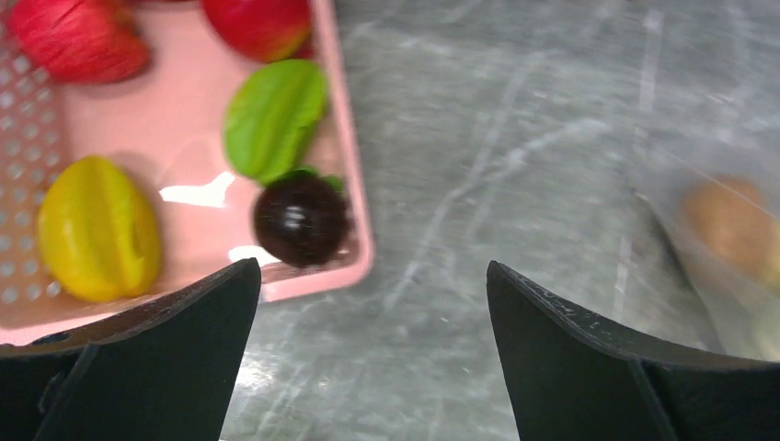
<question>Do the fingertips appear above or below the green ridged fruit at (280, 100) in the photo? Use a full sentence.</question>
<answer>In the photo, the fingertips are below the green ridged fruit at (280, 100).</answer>
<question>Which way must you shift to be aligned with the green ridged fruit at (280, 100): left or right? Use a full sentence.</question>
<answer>To grasp the green ridged fruit at (280, 100), the jaws have to slide left.</answer>
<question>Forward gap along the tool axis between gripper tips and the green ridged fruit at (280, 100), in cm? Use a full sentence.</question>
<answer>Ignoring sideways offset, the green ridged fruit at (280, 100) is ahead of the fingertips along the tool axis by 15.0 cm.</answer>
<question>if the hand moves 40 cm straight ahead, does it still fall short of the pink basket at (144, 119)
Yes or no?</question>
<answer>no</answer>
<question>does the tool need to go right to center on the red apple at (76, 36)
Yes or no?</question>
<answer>no</answer>
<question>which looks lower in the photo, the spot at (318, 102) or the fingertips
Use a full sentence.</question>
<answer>In the photo, the fingertips appear lower than the spot at (318, 102).</answer>
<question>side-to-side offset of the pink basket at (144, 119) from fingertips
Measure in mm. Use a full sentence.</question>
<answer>Centering the tool tip on the pink basket at (144, 119) calls for a sideways translation of 182 mm left.</answer>
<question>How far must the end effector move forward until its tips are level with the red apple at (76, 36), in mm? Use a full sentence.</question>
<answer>In the pointing direction, the distance still to close between the jaws and the red apple at (76, 36) is 163 mm.</answer>
